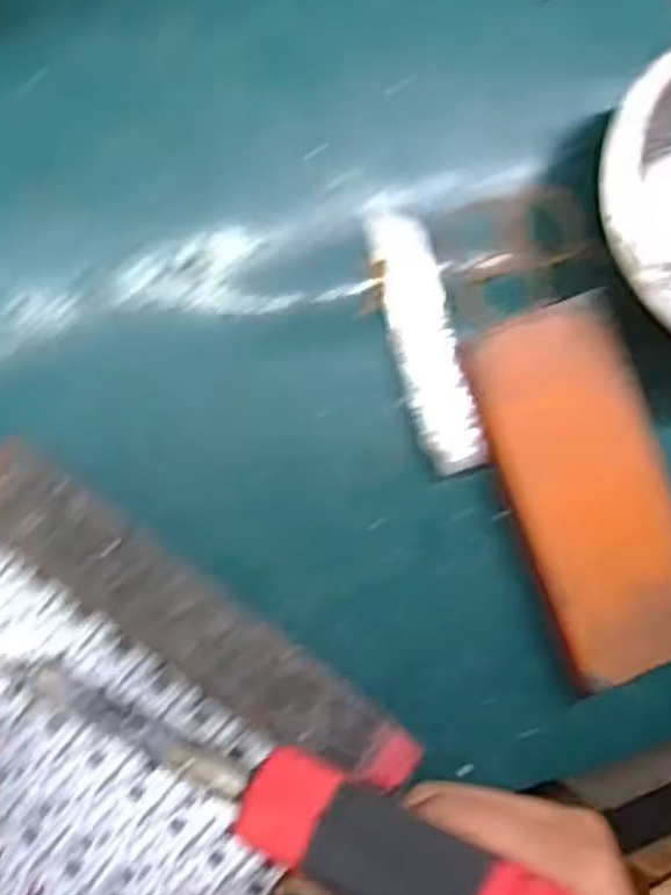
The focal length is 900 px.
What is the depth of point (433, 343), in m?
0.353
